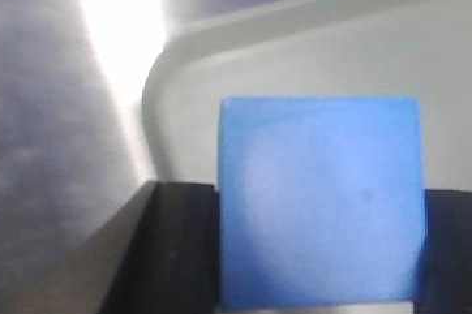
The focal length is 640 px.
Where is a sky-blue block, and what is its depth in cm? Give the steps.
Pixel: (322, 203)
Edges: (320, 97), (324, 303)
Size in pixels = √((324 - 320)² + (303 - 97)²) = 206 px
Actual size ≈ 3.3 cm
Depth = focal length · actual size / size in pixels = 640 · 3.3 / 206 = 10.3 cm
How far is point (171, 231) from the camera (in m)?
0.100
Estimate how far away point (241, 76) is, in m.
0.248
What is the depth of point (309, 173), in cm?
10.3
